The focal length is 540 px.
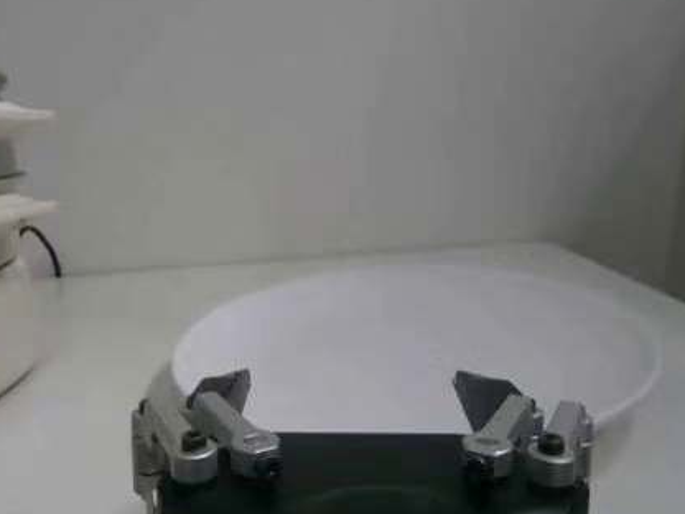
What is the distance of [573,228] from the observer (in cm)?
75.2

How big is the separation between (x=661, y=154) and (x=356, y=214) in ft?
1.39

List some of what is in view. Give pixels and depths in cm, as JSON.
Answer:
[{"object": "flat white plate", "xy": [420, 336], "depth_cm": 42.8}]

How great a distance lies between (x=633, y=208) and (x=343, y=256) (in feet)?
1.34

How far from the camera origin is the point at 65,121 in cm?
66.7

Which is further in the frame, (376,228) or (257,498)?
(376,228)

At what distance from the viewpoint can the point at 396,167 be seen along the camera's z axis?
2.331 ft

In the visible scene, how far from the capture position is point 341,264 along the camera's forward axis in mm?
691

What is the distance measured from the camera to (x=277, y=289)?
0.47 m

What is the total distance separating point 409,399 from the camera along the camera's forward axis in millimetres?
338

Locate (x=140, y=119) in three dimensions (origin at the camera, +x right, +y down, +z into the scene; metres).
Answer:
(-0.255, -0.174, 0.672)

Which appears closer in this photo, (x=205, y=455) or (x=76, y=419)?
(x=205, y=455)

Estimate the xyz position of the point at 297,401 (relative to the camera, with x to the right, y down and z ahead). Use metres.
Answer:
(-0.028, 0.090, 0.336)

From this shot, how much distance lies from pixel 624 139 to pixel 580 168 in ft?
0.23

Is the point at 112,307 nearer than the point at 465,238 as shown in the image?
Yes

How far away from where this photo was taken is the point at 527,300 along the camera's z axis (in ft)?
1.44

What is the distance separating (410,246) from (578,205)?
238 mm

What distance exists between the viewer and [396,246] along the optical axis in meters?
0.73
